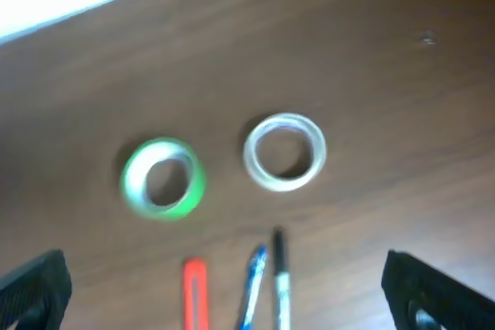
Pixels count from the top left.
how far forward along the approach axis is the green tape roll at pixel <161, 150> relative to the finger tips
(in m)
0.298 m
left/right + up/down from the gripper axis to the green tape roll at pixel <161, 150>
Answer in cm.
8.6 cm left, 10.4 cm down
